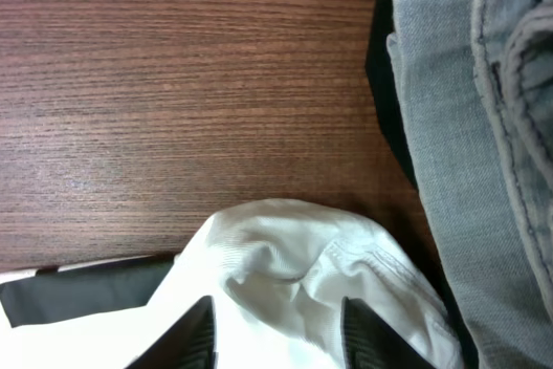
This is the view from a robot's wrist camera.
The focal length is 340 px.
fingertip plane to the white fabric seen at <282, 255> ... 0.032m.
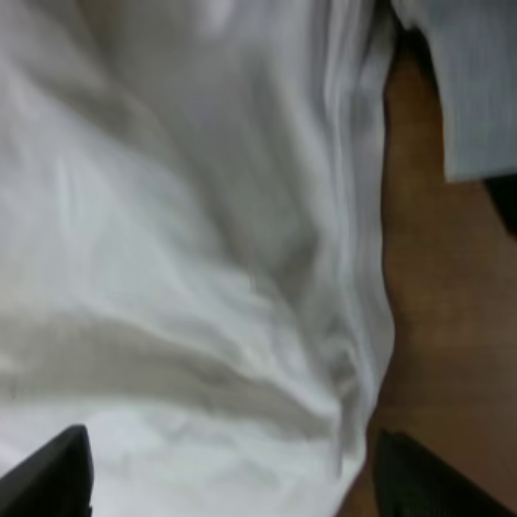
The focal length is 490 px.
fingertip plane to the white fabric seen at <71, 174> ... 0.095m.
